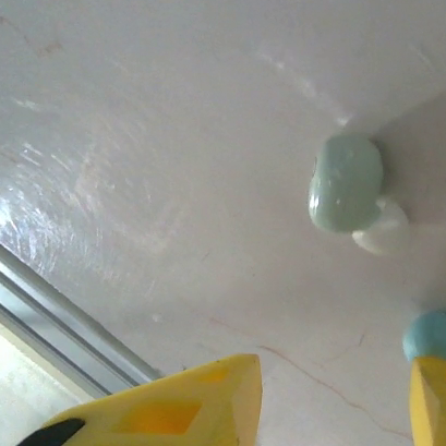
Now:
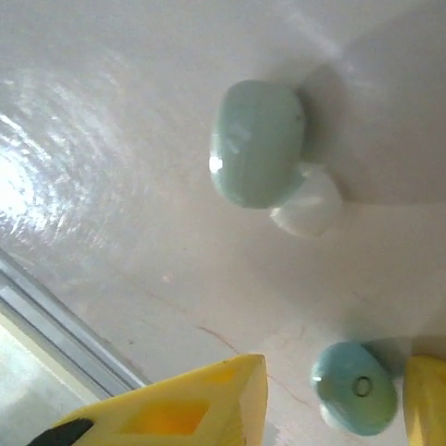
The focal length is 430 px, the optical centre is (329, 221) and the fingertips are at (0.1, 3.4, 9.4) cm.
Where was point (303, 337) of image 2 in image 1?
[362, 345]
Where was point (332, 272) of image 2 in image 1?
[395, 283]
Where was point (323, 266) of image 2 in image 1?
[387, 279]
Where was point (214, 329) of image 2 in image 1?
[275, 347]
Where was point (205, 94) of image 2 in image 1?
[294, 146]
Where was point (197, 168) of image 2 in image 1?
[283, 207]
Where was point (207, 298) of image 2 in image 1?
[271, 318]
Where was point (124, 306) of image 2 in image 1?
[181, 333]
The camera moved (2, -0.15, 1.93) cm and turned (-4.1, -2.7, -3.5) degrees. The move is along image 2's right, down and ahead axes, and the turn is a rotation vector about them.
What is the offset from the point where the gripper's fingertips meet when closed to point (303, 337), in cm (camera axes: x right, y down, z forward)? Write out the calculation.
Same point in image 1: (362, 345)
Lens distortion: small
With the camera's turn undone = (362, 345) rotated by (4.1, 2.7, 3.5) degrees = (375, 315)
Disparity in x = 375 - 303 = 72 px
Pixels from centre = 375 - 329 = 46 px
Depth = (focal length · move right - pixels from centre · move ahead) / disparity = (430 · 2 - 46 · 1.93) / 72 = (860 - 88.78) / 72 = 771.22 / 72 = 10.7 cm
Right of the camera = (x - centre x) · depth / focal length = (303 - 329) · 10.7 / 430 = -0.6 cm
Down from the camera = (y - centre y) · depth / focal length = (337 - 221) · 10.7 / 430 = 2.9 cm
Offset = (right, down, depth) - fingertips = (-0.6, 2.9, 10.7) - (0.1, 3.4, 9.4) = (-0.7, -0.5, 1.3) cm
Between the fingers? maybe
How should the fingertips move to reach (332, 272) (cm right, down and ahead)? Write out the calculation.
Same point in image 1: (395, 283)
Lens distortion: small
With the camera's turn undone = (395, 283) rotated by (4.1, 2.7, 3.5) degrees = (412, 257)
Disparity in x = 412 - 332 = 80 px
Pixels from centre = 412 - 329 = 83 px
Depth = (focal length · move right - pixels from centre · move ahead) / disparity = (430 · 2 - 83 · 1.93) / 80 = (860 - 160.19) / 80 = 699.81 / 80 = 8.7 cm
Right of the camera = (x - centre x) · depth / focal length = (332 - 329) · 8.7 / 430 = 0.1 cm
Down from the camera = (y - centre y) · depth / focal length = (272 - 221) · 8.7 / 430 = 1.0 cm
Offset = (right, down, depth) - fingertips = (0.1, 1.0, 8.7) - (0.1, 3.4, 9.4) = (0.0, -2.4, -0.7) cm
Between the fingers? no
